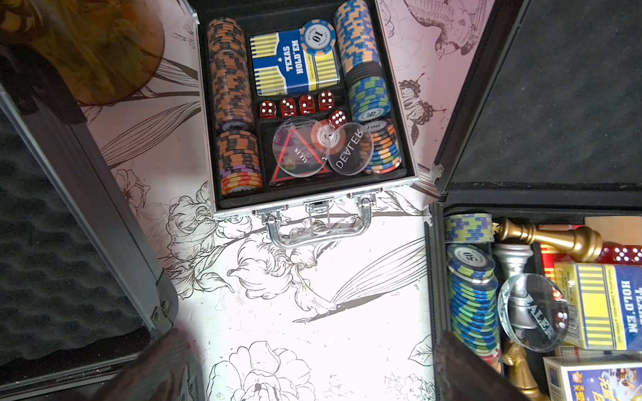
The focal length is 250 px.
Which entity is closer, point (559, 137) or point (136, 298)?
point (136, 298)

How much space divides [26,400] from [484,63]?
0.410 m

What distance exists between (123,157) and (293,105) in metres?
0.196

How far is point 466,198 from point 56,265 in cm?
33.5

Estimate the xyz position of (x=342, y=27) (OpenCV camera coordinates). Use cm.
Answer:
(2.2, -17.3, 26.9)

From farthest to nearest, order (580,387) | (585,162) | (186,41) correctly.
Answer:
1. (186,41)
2. (585,162)
3. (580,387)

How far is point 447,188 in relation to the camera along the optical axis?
23.8 centimetres

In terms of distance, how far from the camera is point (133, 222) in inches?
6.89

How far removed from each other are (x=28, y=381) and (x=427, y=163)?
395 mm

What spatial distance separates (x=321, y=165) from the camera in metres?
0.258

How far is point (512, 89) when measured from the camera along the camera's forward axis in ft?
0.608

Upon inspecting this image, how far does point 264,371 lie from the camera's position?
240 mm

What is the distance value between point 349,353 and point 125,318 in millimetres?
200

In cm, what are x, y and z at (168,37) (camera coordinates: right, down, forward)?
(-18.5, -18.5, 29.6)

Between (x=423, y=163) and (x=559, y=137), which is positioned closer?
(x=559, y=137)

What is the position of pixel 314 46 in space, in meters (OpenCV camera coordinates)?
(-0.008, -0.158, 0.276)

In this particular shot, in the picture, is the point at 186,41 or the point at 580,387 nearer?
the point at 580,387

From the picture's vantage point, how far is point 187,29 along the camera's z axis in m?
0.299

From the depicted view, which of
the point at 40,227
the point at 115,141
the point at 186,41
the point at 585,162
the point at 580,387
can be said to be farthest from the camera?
the point at 186,41

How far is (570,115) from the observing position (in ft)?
0.674

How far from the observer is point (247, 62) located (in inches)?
10.63

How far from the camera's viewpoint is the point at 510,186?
0.801 ft

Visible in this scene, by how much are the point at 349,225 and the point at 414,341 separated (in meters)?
0.124
